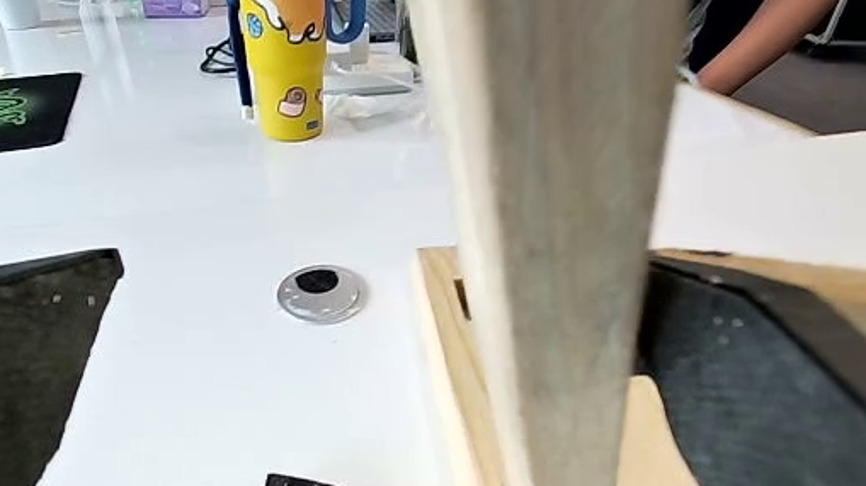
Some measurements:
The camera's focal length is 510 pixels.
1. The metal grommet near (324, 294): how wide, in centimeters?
It's about 5.2 cm across.
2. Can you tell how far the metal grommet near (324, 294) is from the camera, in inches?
12.4 in.
